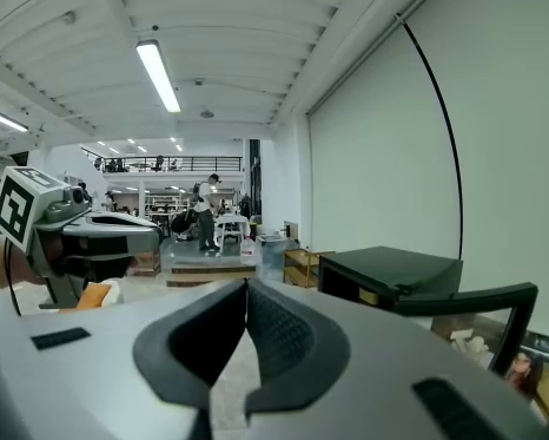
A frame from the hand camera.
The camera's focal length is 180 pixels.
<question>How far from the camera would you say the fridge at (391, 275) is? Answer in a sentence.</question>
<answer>The range from the camera to the fridge at (391, 275) is 0.47 m.</answer>
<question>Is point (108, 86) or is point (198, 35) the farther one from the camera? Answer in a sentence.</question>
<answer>Of point (108, 86) and point (198, 35), the one sitting further away is point (108, 86).</answer>
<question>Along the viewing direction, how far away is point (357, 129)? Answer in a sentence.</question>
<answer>Point (357, 129) appears at a camera distance of 1.56 m.</answer>
